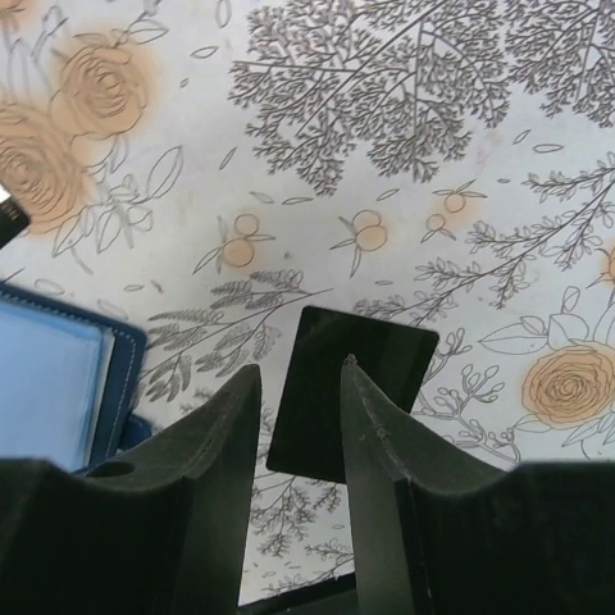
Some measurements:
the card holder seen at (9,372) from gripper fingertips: 12.4 centimeters
